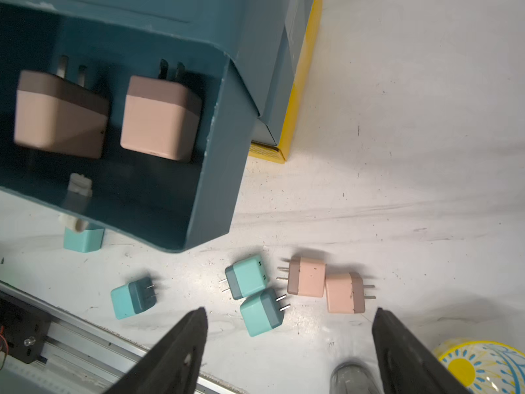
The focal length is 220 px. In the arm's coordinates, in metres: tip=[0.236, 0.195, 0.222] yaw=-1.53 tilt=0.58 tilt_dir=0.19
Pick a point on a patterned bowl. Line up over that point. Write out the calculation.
Patterned bowl: pixel (489, 365)
Going straight down, the gripper lands at: (305, 253)
Error right in the image ≈ 0.195 m
Error up in the image ≈ -0.098 m
Image right, in the arm's axes = (cos(yaw), sin(yaw)) = (cos(-1.53), sin(-1.53)) = (0.041, -0.999)
Image up, in the arm's axes = (-sin(yaw), cos(yaw)) = (0.999, 0.041)
Move = error right · image right + error up · image up = 0.195 · (0.041, -0.999) + (-0.098) · (0.999, 0.041) = (-0.090, -0.199) m
Goal = tip + move = (0.236, 0.195) + (-0.090, -0.199) = (0.146, -0.004) m
Distance to move = √((-0.090)² + (-0.199)²) = 0.218 m
Lined up already (within 0.02 m)? 0.218 ≥ 0.02, so no
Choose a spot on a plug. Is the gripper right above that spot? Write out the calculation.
Plug: pixel (262, 309)
Going straight down, the gripper lands at: (305, 253)
Error right in the image ≈ -0.055 m
Error up in the image ≈ -0.063 m
Image right, in the arm's axes = (cos(yaw), sin(yaw)) = (cos(-1.53), sin(-1.53)) = (0.041, -0.999)
Image up, in the arm's axes = (-sin(yaw), cos(yaw)) = (0.999, 0.041)
Move = error right · image right + error up · image up = -0.055 · (0.041, -0.999) + (-0.063) · (0.999, 0.041) = (-0.065, 0.052) m
Goal = tip + move = (0.236, 0.195) + (-0.065, 0.052) = (0.171, 0.247) m
Distance to move = √((-0.065)² + 0.052²) = 0.083 m
Lined up (within 0.02 m)? 0.083 ≥ 0.02, so no
